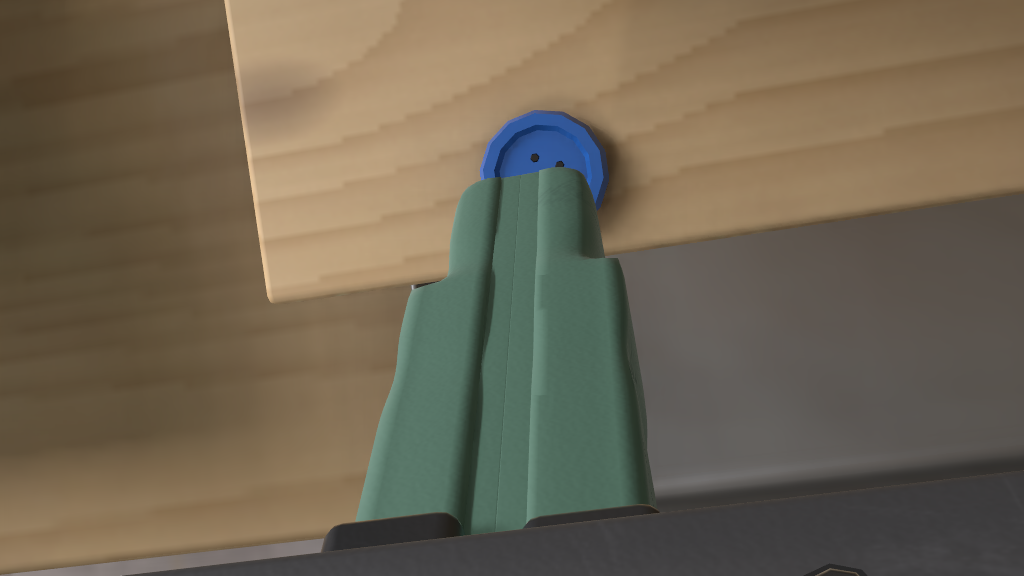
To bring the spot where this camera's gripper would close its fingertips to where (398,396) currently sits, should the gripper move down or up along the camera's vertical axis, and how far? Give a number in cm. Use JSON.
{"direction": "down", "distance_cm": 2.1}

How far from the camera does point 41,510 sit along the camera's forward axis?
34.2 centimetres

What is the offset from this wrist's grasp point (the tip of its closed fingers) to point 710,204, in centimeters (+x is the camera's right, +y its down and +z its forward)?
(3.4, -0.6, 2.8)

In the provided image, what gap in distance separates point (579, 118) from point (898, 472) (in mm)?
179

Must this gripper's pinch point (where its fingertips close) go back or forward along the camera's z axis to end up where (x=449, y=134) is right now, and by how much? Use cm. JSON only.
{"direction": "forward", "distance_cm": 3.5}

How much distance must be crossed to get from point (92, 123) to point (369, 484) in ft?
0.95

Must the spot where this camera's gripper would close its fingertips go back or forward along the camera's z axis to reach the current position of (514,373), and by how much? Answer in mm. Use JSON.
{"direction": "back", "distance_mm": 48}

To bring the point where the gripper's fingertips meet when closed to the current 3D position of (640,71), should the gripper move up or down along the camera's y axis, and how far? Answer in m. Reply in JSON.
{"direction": "up", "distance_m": 0.032}

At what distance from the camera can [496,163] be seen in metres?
0.18

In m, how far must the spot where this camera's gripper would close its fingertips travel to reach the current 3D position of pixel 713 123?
0.05

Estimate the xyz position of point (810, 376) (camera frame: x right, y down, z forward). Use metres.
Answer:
(0.095, 0.028, 0.303)

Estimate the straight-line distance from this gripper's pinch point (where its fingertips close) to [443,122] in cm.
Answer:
4.5

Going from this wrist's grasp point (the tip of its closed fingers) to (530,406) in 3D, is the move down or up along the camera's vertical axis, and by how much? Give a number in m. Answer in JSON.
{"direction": "down", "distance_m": 0.022}

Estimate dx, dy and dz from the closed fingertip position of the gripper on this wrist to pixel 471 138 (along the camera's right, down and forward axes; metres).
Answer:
(-0.011, -0.020, 0.034)

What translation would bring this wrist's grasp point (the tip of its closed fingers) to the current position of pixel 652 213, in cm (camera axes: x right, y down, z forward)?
(2.3, -0.5, 3.0)

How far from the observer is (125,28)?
33.5 centimetres

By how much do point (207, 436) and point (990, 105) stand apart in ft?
0.87

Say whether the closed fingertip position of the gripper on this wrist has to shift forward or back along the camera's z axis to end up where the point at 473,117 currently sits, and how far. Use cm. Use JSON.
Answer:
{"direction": "forward", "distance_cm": 3.4}

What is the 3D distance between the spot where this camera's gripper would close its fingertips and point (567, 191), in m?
0.02

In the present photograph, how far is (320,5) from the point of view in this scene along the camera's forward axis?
19.0 centimetres
